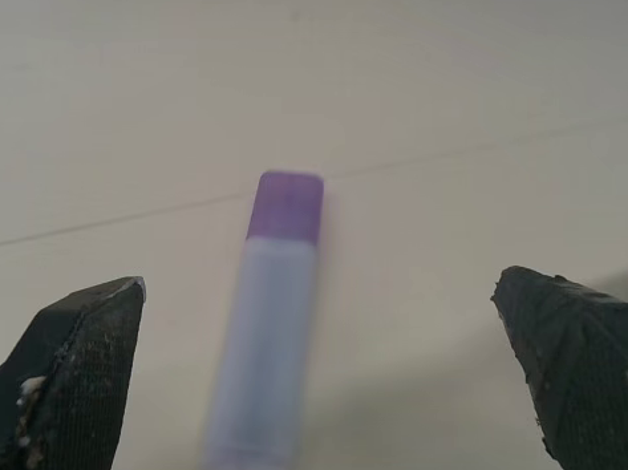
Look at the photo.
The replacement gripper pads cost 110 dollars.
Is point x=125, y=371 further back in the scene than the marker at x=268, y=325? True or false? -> False.
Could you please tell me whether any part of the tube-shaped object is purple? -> Yes, one end is.
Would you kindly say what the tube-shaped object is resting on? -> The tube-shaped object is on a pale, flat surface.
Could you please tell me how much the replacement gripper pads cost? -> The replacement gripper pads cost 110 dollars.
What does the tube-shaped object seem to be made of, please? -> Plastic, it seems.
